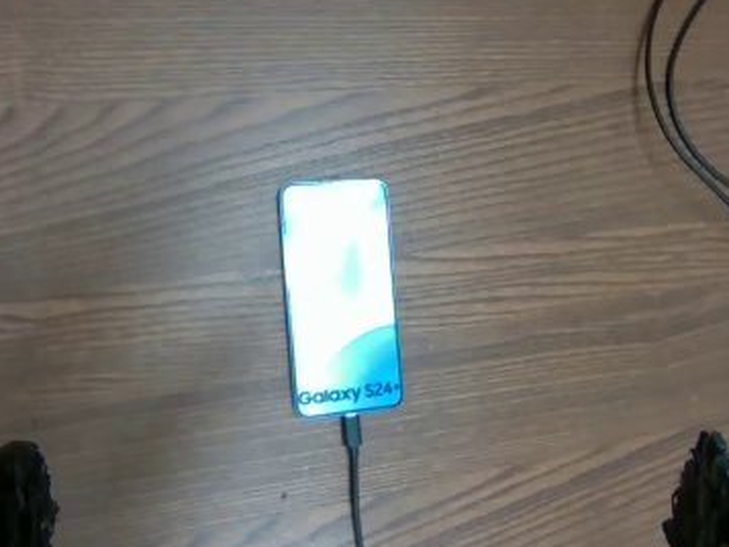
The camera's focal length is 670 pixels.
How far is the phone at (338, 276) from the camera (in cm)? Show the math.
Real size ≈ 15.8 cm
Edges: (332, 182), (349, 414)
Apparent size = √((349 − 332)² + (414 − 182)²) = 233 px
Depth = focal length × real size ÷ apparent size = 670 × 15.8 ÷ 233 = 45.4 cm
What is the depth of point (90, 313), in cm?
41.6
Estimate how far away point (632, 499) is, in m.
0.512
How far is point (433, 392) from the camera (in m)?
0.474
